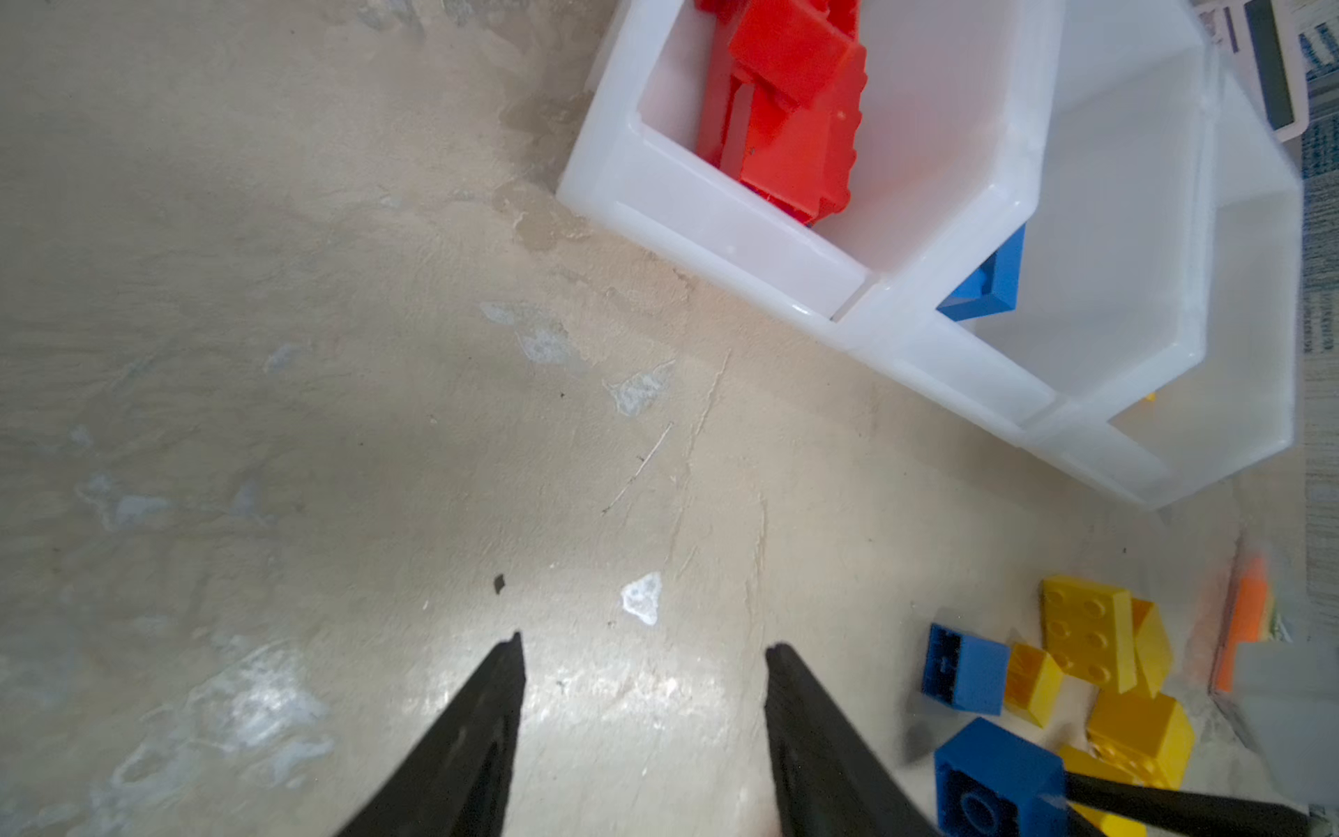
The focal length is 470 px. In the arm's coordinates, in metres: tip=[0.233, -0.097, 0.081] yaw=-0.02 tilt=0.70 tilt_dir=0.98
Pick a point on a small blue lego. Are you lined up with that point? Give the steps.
Small blue lego: pixel (997, 777)
Going straight down, the gripper lands at: (553, 587)
Error right in the picture ≈ 0.176 m
Error up in the picture ≈ -0.082 m
Picture right, in the arm's axes = (cos(yaw), sin(yaw)) = (cos(-0.02), sin(-0.02)) = (1.000, -0.020)
Picture up, in the arm's axes = (-sin(yaw), cos(yaw)) = (0.020, 1.000)
Move = error right × picture right + error up × picture up = 0.176 × (1.000, -0.020) + (-0.082) × (0.020, 1.000) = (0.174, -0.086) m
Goal = tip + move = (0.233, -0.097) + (0.174, -0.086) = (0.407, -0.183) m
Length of the move = √(0.174² + (-0.086)²) = 0.194 m
Lined up (within 0.02 m)? 0.194 ≥ 0.02, so no
